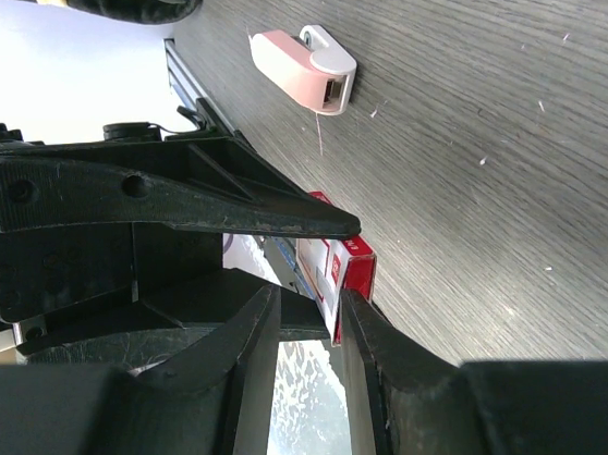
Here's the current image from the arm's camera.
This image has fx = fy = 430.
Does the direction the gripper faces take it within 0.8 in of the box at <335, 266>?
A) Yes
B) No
A) Yes
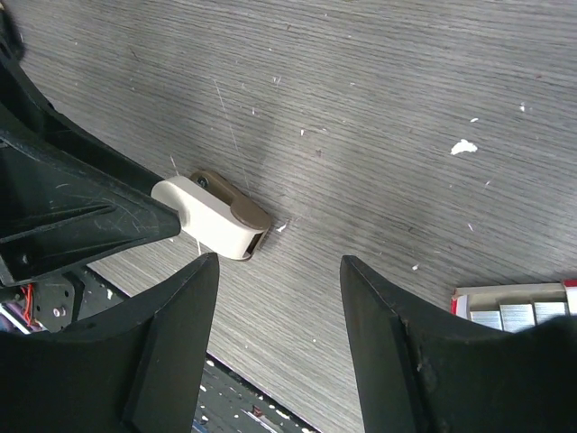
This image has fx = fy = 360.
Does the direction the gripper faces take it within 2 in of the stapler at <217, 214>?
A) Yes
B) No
A) Yes
